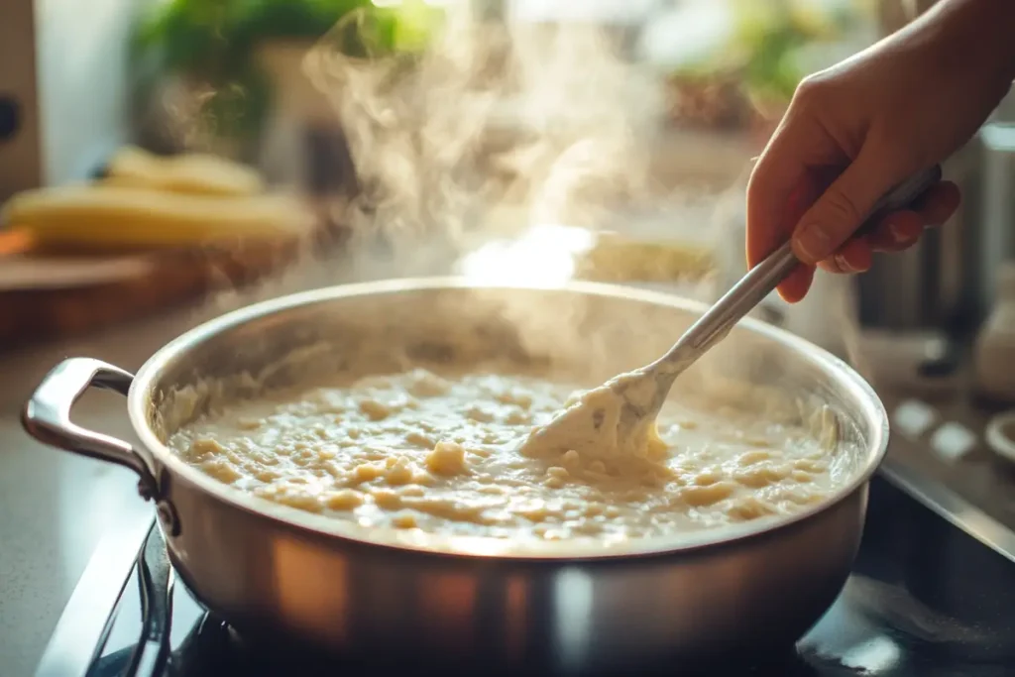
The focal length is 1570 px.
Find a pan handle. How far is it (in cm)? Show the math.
Location: (72, 434)
Edges: (46, 375), (155, 497)
Apparent span = √((155 − 46)² + (497 − 375)²) = 164 px
Physical span ≈ 5.5 cm
Depth = focal length × physical span / apparent span = 1570 × 5.5 / 164 = 52.7 cm
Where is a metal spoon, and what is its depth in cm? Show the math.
Location: (696, 342)
Edges: (522, 449), (937, 166)
Apparent span = √((937 − 522)² + (449 − 166)²) = 502 px
Physical span ≈ 19.4 cm
Depth = focal length × physical span / apparent span = 1570 × 19.4 / 502 = 60.7 cm
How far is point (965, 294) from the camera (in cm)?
84.2
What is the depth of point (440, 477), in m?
0.590
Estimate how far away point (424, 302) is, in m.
0.722
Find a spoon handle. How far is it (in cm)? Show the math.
Location: (777, 274)
Edges: (664, 357), (940, 167)
Apparent span = √((940 − 664)² + (357 − 167)²) = 335 px
Physical span ≈ 12.9 cm
Depth = focal length × physical span / apparent span = 1570 × 12.9 / 335 = 60.5 cm
